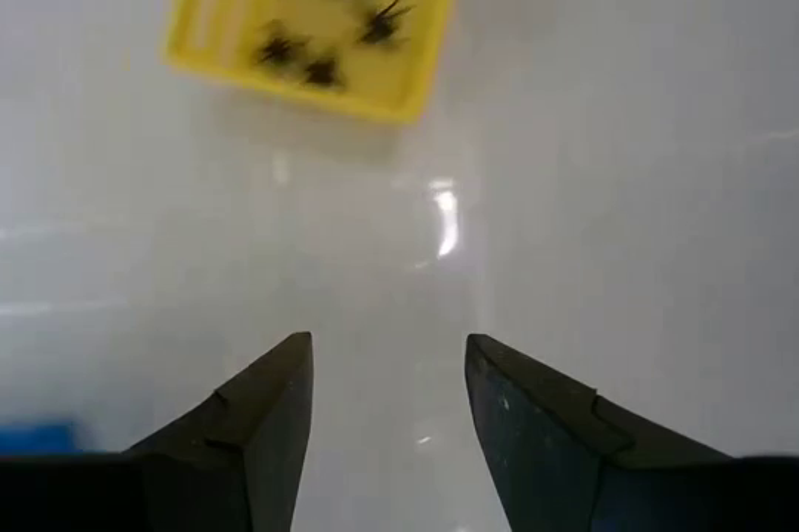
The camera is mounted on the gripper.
Camera view: the yellow basket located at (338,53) left or right of the gripper? Answer in JSON.
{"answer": "left"}
From the wrist camera view, how far is the black spider located at (388,27) from the fingertips? Give it in millimetres. Roughly is fine. Answer in JSON.
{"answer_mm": 202}
Need the vertical delta between the gripper's pointing axis and the yellow basket in gripper coordinates. Give it in millimetres. Roughly is fine. Answer in JSON. Positive means down.
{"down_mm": -77}
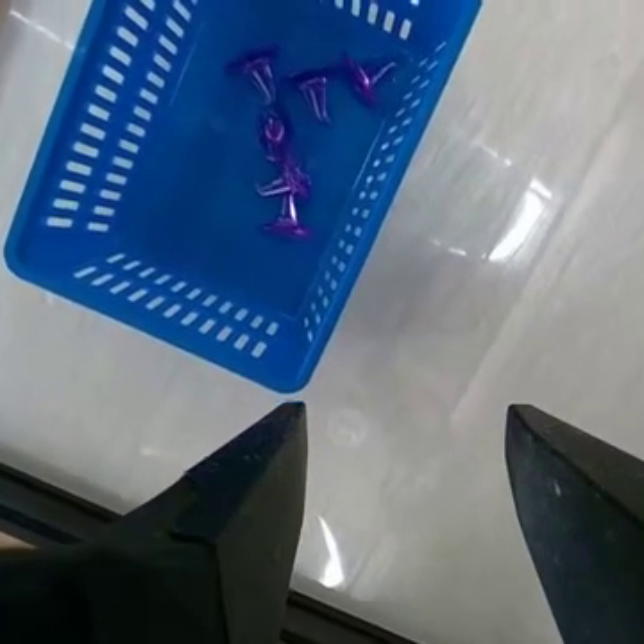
Camera view: the blue basket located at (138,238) left or right of the gripper? Answer in JSON.
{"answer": "left"}
Need the vertical delta between the gripper's pointing axis and the blue basket in gripper coordinates. Give it in millimetres. Roughly is fine. Answer in JSON. Use signs: + is down.
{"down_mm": -7}
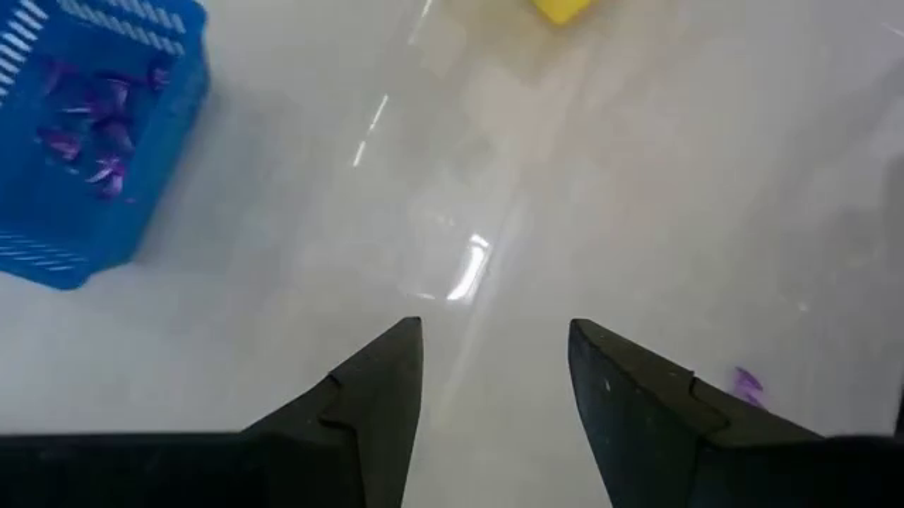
Camera view: the blue basket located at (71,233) left or right of the gripper? Answer in JSON.
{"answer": "left"}
